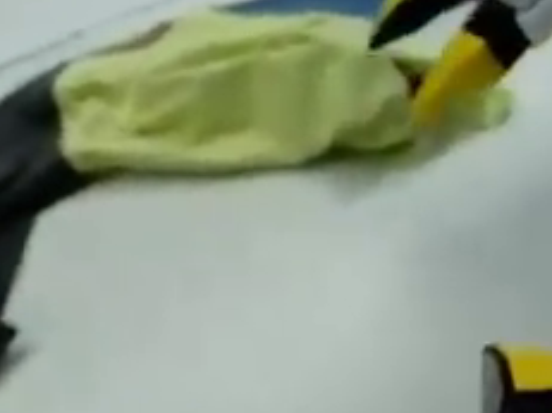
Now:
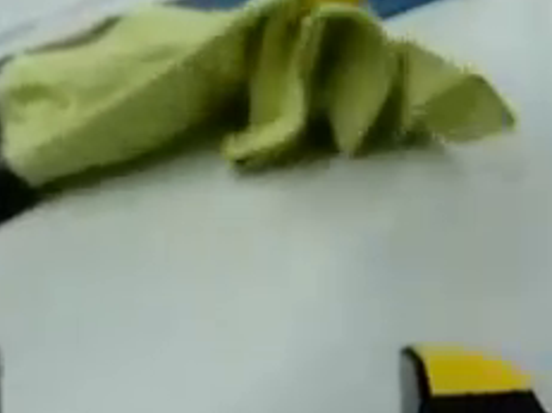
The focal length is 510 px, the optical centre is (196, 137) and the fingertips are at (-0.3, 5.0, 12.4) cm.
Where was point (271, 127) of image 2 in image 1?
[322, 123]
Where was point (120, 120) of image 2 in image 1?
[177, 117]
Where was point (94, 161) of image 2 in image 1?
[152, 152]
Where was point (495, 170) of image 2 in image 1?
[535, 164]
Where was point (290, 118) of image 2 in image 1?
[340, 114]
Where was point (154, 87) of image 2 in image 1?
[211, 87]
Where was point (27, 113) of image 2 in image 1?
[84, 110]
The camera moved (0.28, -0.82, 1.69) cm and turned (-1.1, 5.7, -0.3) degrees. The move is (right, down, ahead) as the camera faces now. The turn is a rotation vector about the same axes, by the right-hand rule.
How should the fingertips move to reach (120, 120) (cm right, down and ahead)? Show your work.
Same point in image 1: (177, 117)
Lens distortion: small
Without the rotation = (177, 117) rotated by (1.1, -5.7, 0.3) degrees = (126, 107)
Disparity in y = 107 - 120 = -13 px
Pixels from centre = 107 - 137 = -30 px
Depth = (focal length * move down - pixels from centre * move ahead) / disparity = (510 * (-0.82) - (-30) * 1.69) / (-13) = (-418.2 - (-50.7)) / (-13) = -367.5 / (-13) = 28.3 cm
Right of the camera = (x - centre x) * depth / focal length = (120 - 196) * 28.3 / 510 = -4.2 cm
Down from the camera = (y - centre y) * depth / focal length = (120 - 137) * 28.3 / 510 = -0.9 cm
Offset = (right, down, depth) - fingertips = (-4.2, -0.9, 28.3) - (-0.3, 5.0, 12.4) = (-3.9, -5.9, 15.9) cm
Between the fingers? no
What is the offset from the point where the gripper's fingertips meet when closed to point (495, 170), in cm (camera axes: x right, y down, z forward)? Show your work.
Same point in image 1: (535, 164)
Lens distortion: too large to triangulate
Estimated depth: about 26.1 cm
Right of the camera: about 17.5 cm
Down from the camera: about 2.0 cm
Offset = (right, down, depth) - fingertips = (17.5, 2.0, 26.1) - (-0.3, 5.0, 12.4) = (17.8, -3.0, 13.7) cm
Between the fingers? no
